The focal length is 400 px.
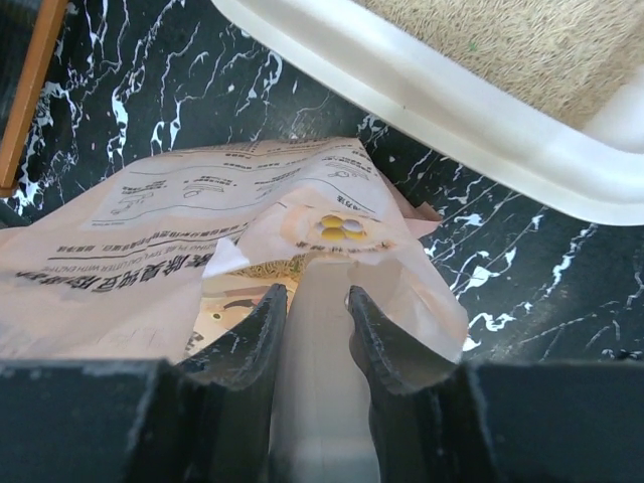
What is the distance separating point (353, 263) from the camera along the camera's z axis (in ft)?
0.56

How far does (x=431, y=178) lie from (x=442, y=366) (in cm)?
26.6

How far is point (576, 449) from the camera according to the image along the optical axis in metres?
0.03

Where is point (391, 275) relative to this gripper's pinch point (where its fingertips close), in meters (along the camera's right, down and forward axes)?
(0.032, -0.006, 0.029)

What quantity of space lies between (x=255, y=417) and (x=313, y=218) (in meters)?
0.11

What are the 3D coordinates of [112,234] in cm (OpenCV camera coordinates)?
(-10.9, -0.6, 20.0)

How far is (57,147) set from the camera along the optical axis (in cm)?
41.0

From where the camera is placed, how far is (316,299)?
13.7 centimetres

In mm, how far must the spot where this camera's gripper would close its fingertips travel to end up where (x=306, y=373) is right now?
48

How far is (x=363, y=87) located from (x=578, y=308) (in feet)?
0.80

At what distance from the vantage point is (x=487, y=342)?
33.9cm

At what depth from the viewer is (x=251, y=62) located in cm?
33.8

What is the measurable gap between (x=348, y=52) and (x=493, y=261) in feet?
0.68

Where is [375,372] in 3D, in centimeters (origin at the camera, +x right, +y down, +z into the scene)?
(1.0, 2.4, 7.5)

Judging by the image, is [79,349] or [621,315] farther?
[621,315]

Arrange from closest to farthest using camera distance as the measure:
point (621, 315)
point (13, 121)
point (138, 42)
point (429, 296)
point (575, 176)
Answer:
point (429, 296) < point (575, 176) < point (621, 315) < point (138, 42) < point (13, 121)

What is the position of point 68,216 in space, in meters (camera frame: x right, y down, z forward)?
(-0.142, -0.016, 0.216)

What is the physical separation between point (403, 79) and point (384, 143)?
0.434ft

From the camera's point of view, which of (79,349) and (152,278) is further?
(152,278)

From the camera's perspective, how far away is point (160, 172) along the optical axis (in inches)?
9.75

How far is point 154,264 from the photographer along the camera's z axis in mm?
168

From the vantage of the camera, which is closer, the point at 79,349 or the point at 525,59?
the point at 79,349

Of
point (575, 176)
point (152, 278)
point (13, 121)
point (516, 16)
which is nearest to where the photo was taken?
point (152, 278)

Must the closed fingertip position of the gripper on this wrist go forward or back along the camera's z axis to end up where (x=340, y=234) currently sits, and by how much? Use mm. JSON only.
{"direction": "forward", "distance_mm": 27}

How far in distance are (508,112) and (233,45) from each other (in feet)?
0.82

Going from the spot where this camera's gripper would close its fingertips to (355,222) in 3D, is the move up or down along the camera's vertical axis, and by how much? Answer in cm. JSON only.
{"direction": "up", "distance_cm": 3.0}

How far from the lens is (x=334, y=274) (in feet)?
0.52
